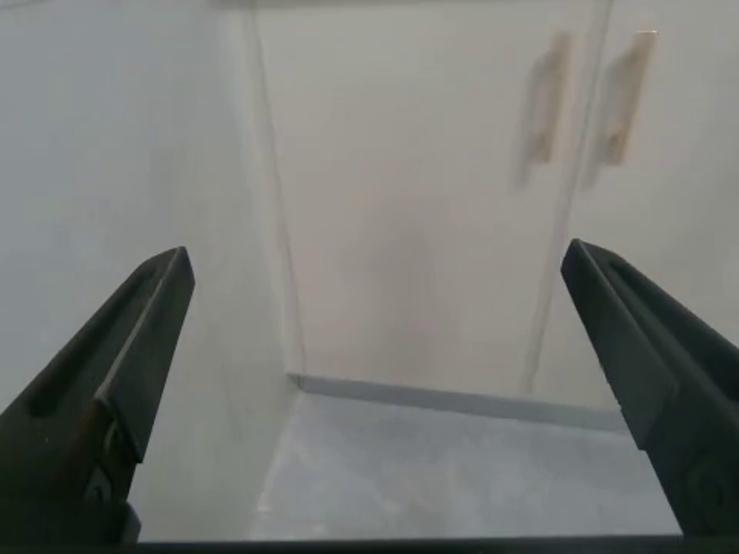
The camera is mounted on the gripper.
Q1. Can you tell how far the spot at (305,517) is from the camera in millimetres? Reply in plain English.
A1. The spot at (305,517) lies at roughly 797 millimeters from the camera.

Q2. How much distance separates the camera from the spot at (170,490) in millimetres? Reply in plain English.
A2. The camera is separated from the spot at (170,490) by 566 millimeters.

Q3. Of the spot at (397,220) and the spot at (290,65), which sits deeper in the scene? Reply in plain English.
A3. Comparing the spot at (397,220) with the spot at (290,65), the object at greater depth is the spot at (397,220).

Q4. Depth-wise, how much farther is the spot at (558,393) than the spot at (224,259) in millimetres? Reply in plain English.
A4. Subtracting the depth of the spot at (224,259) from that of the spot at (558,393) gives 180 millimeters.

